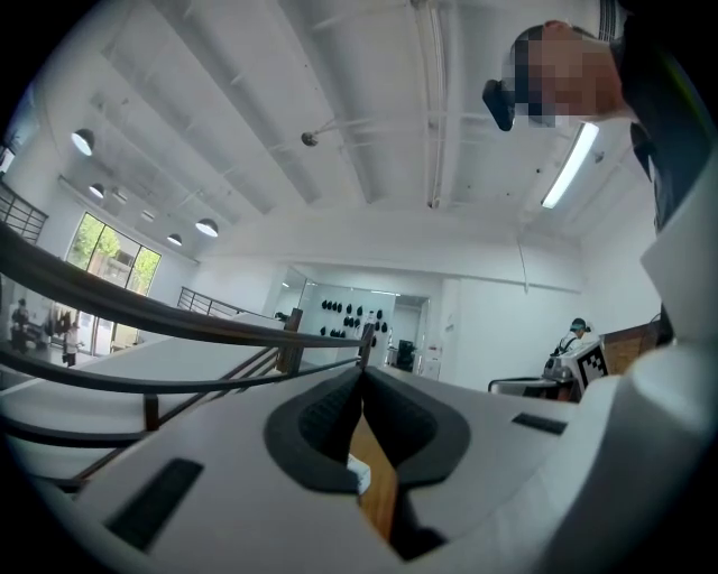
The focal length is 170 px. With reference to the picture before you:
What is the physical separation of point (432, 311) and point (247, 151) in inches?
202.77

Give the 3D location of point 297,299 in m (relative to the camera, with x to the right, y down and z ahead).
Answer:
(-1.783, 0.473, 4.676)

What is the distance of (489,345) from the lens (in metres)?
1.814

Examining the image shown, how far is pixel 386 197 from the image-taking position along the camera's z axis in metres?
3.065

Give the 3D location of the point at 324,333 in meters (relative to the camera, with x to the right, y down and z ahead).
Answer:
(-0.961, 1.382, 4.477)

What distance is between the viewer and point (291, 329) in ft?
8.962

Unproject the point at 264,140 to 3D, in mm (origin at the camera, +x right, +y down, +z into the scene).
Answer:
(-1606, -2413, 2092)

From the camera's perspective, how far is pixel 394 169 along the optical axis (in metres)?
2.438

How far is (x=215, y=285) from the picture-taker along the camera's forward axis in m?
4.040

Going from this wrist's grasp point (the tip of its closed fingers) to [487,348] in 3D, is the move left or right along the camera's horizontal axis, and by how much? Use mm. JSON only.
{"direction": "right", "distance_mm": 1666}

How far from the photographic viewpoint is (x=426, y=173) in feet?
6.884

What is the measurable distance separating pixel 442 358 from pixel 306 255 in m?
3.165

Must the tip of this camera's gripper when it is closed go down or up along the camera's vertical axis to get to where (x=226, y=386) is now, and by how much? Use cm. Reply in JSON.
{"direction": "down", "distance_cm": 31.9}

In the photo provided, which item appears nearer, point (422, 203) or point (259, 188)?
point (422, 203)

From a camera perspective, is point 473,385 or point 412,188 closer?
point 473,385

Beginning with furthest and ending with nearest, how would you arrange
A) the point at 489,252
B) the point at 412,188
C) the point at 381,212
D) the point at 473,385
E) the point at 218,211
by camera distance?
the point at 218,211 → the point at 381,212 → the point at 412,188 → the point at 489,252 → the point at 473,385

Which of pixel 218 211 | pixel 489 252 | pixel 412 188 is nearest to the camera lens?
pixel 489 252

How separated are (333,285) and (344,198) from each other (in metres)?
2.381

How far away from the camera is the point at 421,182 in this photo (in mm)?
2498

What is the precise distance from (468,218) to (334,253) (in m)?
2.428

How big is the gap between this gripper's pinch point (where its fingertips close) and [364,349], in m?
2.195

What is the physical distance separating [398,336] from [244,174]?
7.006 metres

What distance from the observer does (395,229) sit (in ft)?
9.184

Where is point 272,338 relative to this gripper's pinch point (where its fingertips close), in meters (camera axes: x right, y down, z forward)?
(-0.387, 0.183, 0.551)

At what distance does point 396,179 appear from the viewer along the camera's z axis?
2.623 meters

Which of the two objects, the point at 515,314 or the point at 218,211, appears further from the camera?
the point at 218,211

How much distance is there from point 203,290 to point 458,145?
6966 mm
